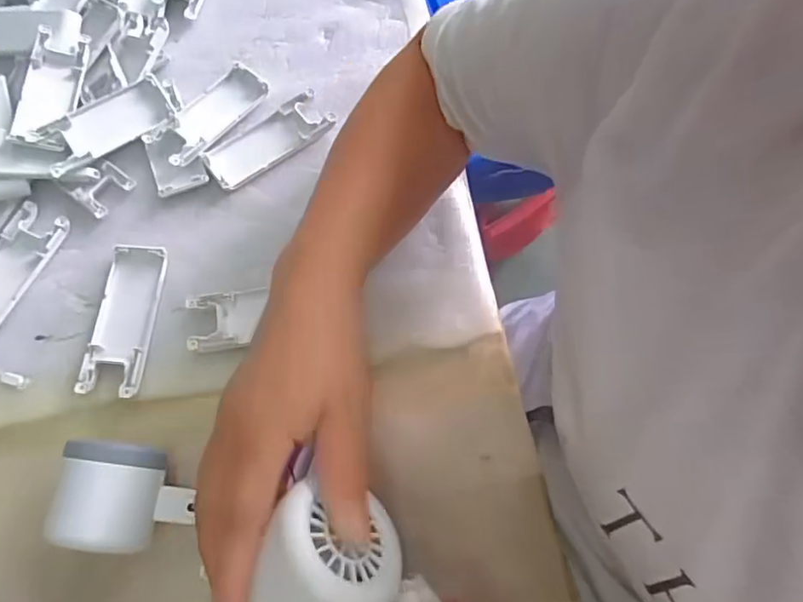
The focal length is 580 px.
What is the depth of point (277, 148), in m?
0.450
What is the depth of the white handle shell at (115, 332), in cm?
40.1
